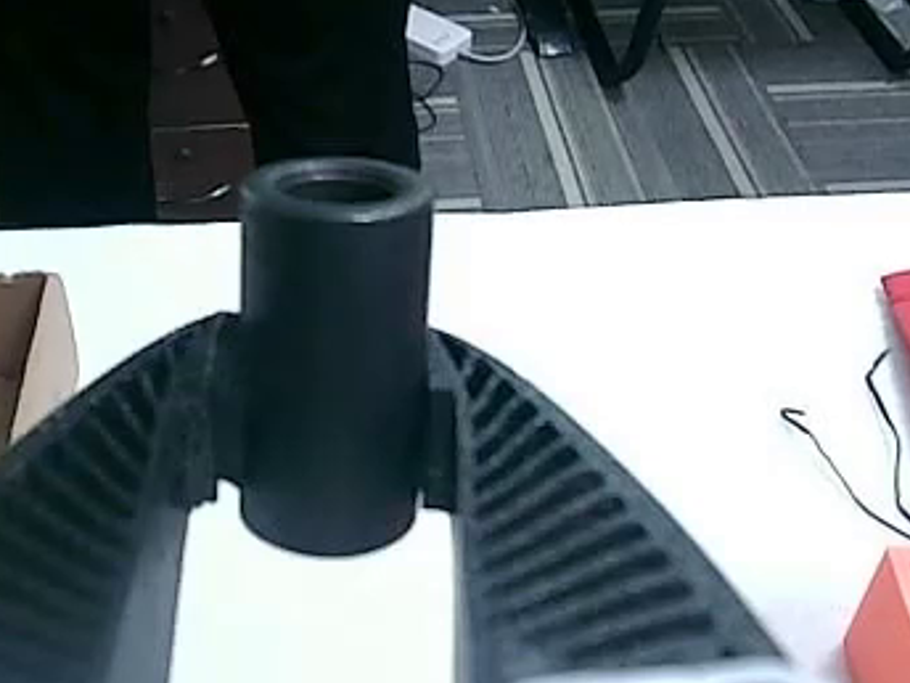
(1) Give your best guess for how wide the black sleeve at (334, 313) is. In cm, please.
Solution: 2.1 centimetres
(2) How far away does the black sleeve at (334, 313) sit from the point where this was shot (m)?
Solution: 0.131 metres
